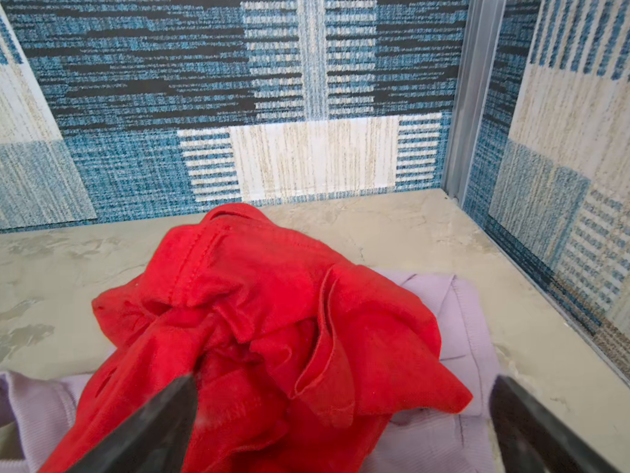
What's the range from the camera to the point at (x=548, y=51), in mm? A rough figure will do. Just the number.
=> 302
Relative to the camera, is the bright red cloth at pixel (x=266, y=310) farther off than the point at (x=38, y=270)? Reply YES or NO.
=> NO
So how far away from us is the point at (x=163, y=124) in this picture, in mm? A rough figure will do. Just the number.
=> 434
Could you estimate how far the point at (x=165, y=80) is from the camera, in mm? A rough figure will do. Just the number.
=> 408
